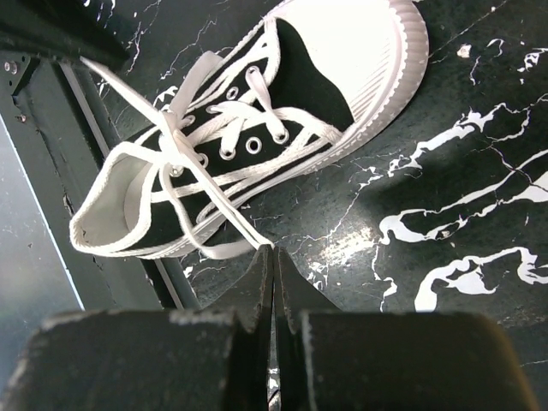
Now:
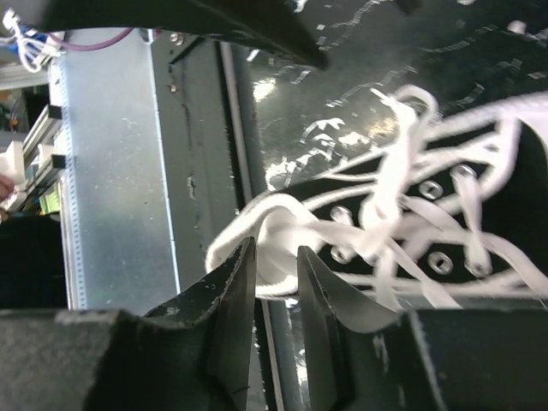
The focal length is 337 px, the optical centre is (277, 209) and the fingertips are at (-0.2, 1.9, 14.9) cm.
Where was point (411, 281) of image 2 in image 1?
[236, 172]
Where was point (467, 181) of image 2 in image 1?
[253, 75]
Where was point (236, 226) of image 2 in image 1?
[92, 192]
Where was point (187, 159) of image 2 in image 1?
[56, 182]
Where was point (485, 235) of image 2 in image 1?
[276, 109]
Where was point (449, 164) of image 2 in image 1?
[241, 70]
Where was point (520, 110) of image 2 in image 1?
[275, 10]
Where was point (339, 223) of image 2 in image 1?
[163, 142]
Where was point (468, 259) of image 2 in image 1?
[270, 132]
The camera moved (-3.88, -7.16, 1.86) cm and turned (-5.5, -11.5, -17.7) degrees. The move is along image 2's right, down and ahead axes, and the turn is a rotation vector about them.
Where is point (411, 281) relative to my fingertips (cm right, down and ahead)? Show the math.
In image 1: (236, 172)
Lens distortion: small
With the camera's turn undone = (236, 172) rotated by (5.5, 11.5, 17.7) degrees = (321, 139)
Shift in y = 139 - 281 = -142 px
Pixels from centre = 139 - 209 = -70 px
Depth = (focal length × move down - pixels from centre × move ahead) / shift = (337 × (-7.16) - (-70) × 1.86) / (-142) = (-2412.92 - (-130.2)) / (-142) = -2282.72 / (-142) = 16.1 cm
Right of the camera = (x - centre x) × depth / focal length = (411 - 277) × 16.1 / 337 = 6.4 cm
Down from the camera = (y - centre y) × depth / focal length = (281 - 209) × 16.1 / 337 = 3.4 cm
Offset = (right, down, depth) - fingertips = (6.4, 3.4, 16.1) - (-0.2, 1.9, 14.9) = (6.6, 1.5, 1.2) cm
Between the fingers? no
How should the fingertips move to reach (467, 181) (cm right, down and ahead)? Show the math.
In image 1: (253, 75)
Lens distortion: small
With the camera's turn undone = (253, 75) rotated by (5.5, 11.5, 17.7) degrees = (370, 43)
Shift in y = 43 - 181 = -138 px
Pixels from centre = 43 - 209 = -166 px
Depth = (focal length × move down - pixels from centre × move ahead) / shift = (337 × (-7.16) - (-166) × 1.86) / (-138) = (-2412.92 - (-308.76)) / (-138) = -2104.16 / (-138) = 15.2 cm
Right of the camera = (x - centre x) × depth / focal length = (467 - 277) × 15.2 / 337 = 8.6 cm
Down from the camera = (y - centre y) × depth / focal length = (181 - 209) × 15.2 / 337 = -1.3 cm
Offset = (right, down, depth) - fingertips = (8.6, -1.3, 15.2) - (-0.2, 1.9, 14.9) = (8.8, -3.2, 0.3) cm
Between the fingers? no
